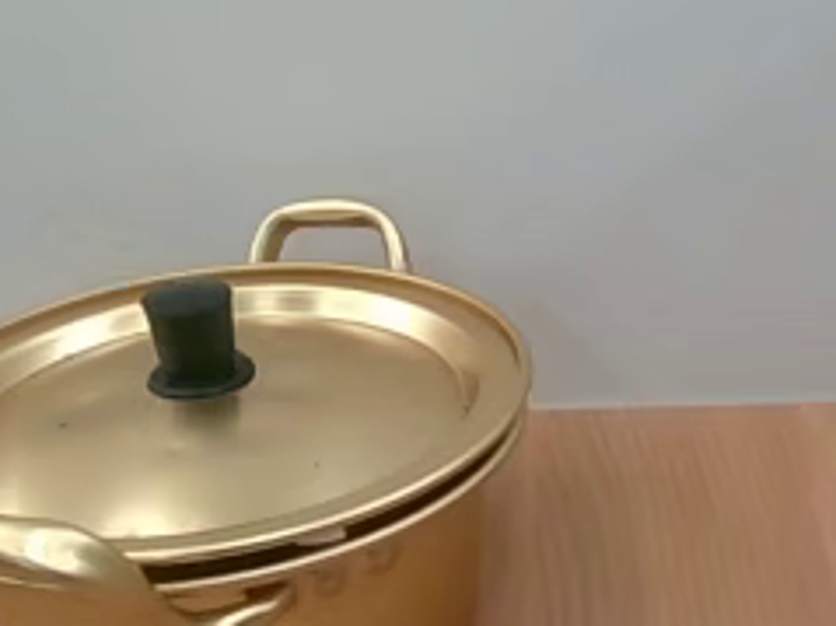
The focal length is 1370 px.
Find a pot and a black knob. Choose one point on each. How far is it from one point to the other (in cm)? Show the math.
Pot: pixel (201, 484), depth ≈ 31.5 cm
Black knob: pixel (194, 316), depth ≈ 34.3 cm
Gap in the image plane ≈ 4.3 cm
Depth gap = 34.3 - 31.5 = 2.8 cm
Straight-line distance = √(gap in the image plane² + depth gap²) = √(4.3² + 2.8²) = 5.1 cm
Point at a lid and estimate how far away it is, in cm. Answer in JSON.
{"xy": [271, 403], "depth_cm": 34.8}
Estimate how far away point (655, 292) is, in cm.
48.7
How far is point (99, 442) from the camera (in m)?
0.334
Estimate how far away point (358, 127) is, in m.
0.458
